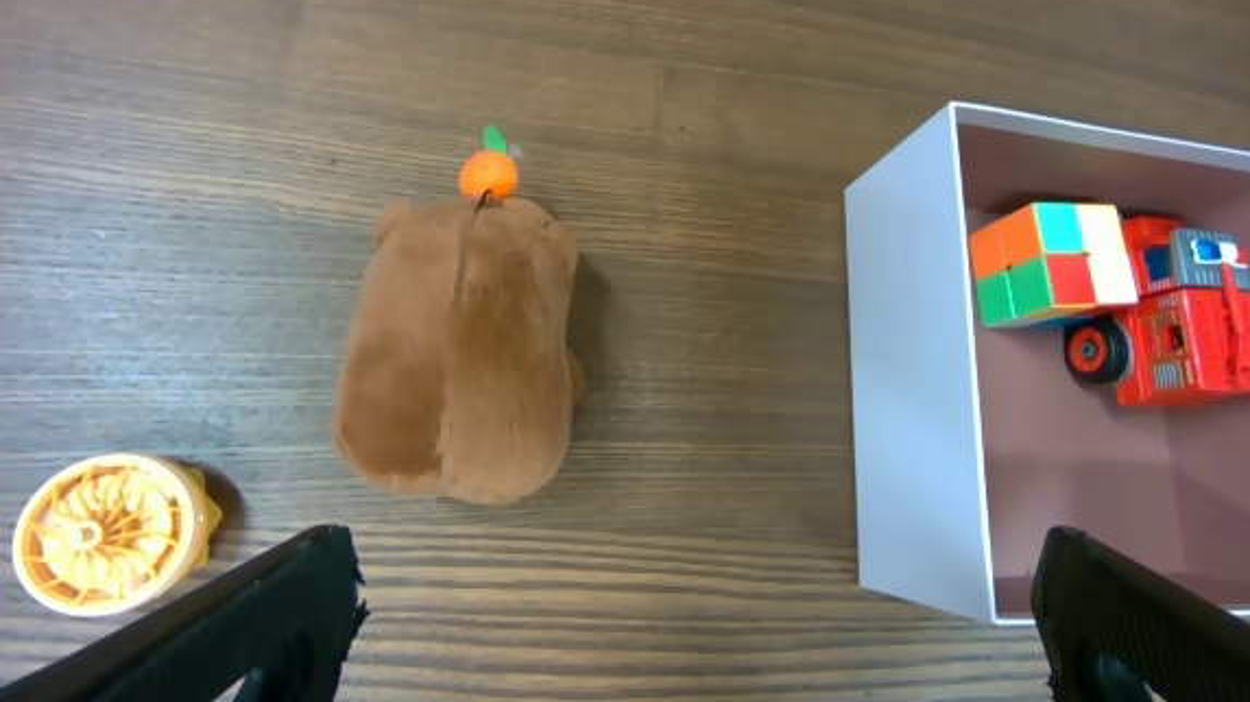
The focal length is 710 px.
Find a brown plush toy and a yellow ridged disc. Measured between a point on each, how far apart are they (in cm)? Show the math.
Brown plush toy: at (457, 354), depth: about 20.7 cm
Yellow ridged disc: at (92, 533), depth: about 22.5 cm
Gap across the image: about 13.8 cm
Depth gap = 22.5 - 20.7 = 1.8 cm
Straight-line distance = sqrt(gap across the image^2 + depth gap^2) = sqrt(13.8^2 + 1.8^2) = 13.9 cm
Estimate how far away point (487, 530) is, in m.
0.280
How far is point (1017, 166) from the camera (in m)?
0.318
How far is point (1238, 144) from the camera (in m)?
0.443
